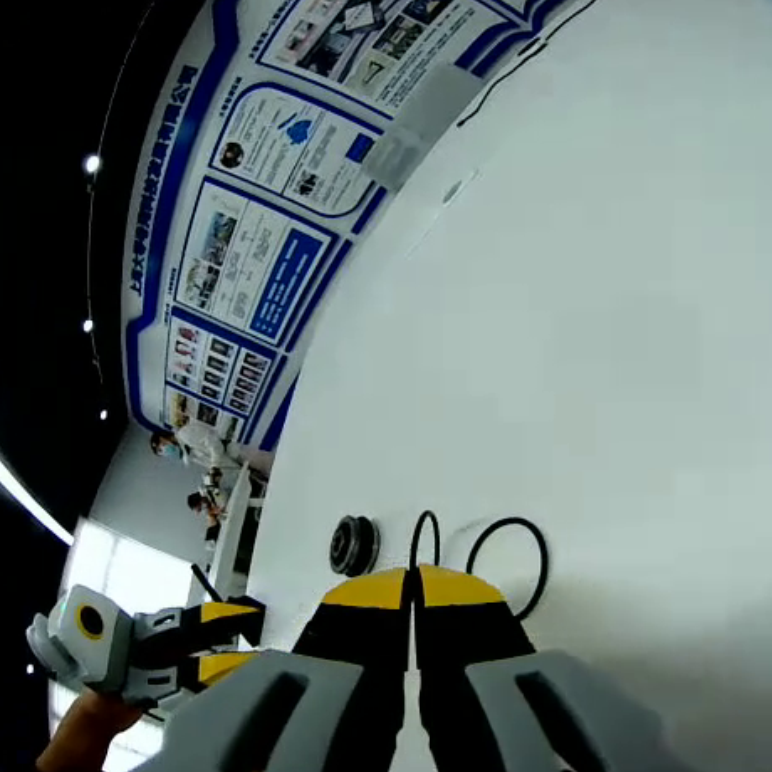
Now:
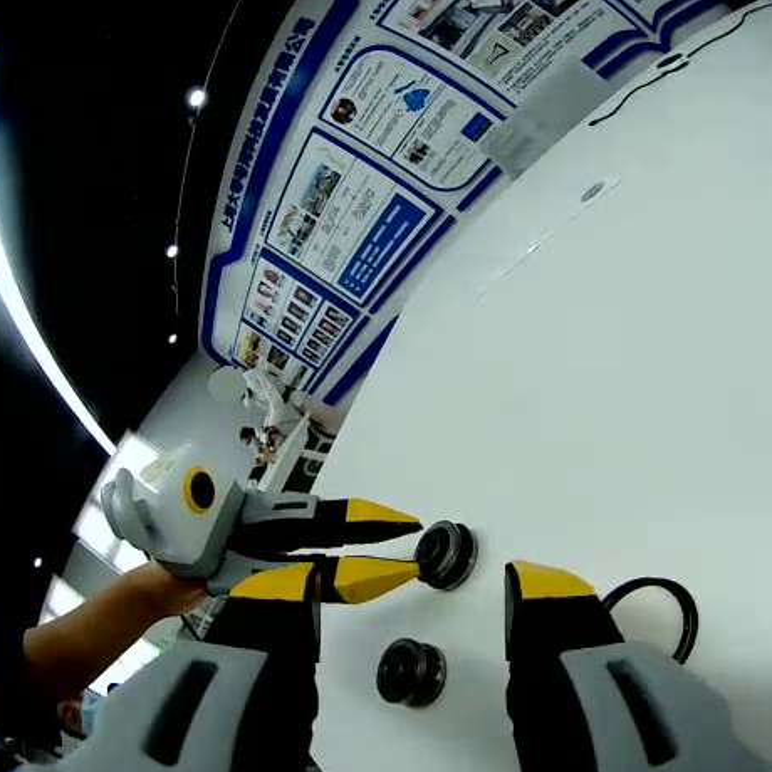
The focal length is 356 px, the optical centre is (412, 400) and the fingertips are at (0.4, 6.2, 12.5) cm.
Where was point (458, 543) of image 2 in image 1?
[358, 532]
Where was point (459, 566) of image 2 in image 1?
[363, 552]
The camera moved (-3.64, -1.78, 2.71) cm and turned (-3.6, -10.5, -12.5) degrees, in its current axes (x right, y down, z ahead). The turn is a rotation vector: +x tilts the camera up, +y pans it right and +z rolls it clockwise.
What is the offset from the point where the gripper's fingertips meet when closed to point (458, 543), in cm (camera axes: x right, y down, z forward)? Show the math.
Same point in image 1: (358, 532)
Lens distortion: too large to triangulate
Depth ≈ 19.1 cm
Right of the camera ≈ 2.6 cm
Down from the camera ≈ 8.1 cm
Offset = (right, down, depth) - fingertips = (2.6, 8.1, 19.1) - (0.4, 6.2, 12.5) = (2.2, 1.9, 6.6) cm
Is that point where the fingertips would close? no
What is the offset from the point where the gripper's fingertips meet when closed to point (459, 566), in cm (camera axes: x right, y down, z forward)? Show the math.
Same point in image 1: (363, 552)
Lens distortion: too large to triangulate
Depth ≈ 18.7 cm
Right of the camera ≈ 2.6 cm
Down from the camera ≈ 9.5 cm
Offset = (right, down, depth) - fingertips = (2.6, 9.5, 18.7) - (0.4, 6.2, 12.5) = (2.2, 3.3, 6.2) cm
Is that point where the fingertips would close? no
